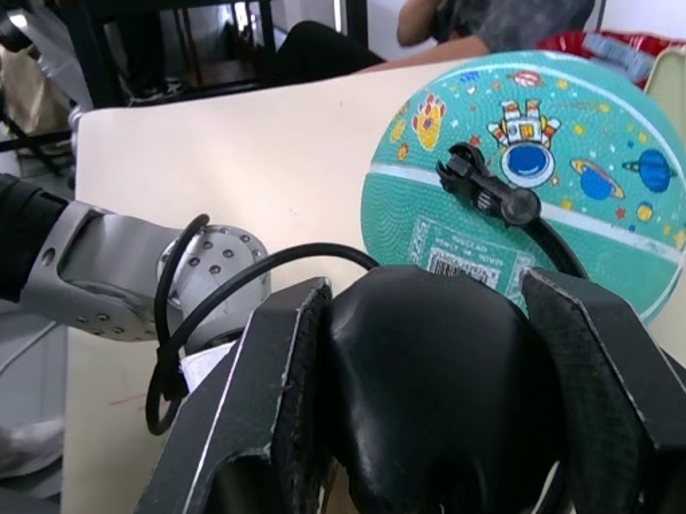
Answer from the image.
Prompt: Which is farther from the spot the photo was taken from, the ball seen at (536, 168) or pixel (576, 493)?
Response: The ball seen at (536, 168) is the more distant one.

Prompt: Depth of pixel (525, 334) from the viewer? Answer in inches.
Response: 3.2 in, roughly.

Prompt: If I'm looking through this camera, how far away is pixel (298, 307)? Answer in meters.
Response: Depth: 0.079 m.

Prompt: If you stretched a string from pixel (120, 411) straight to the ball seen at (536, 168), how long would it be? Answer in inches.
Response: About 9.4 in.

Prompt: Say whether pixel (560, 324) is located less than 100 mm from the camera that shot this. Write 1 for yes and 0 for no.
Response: 1

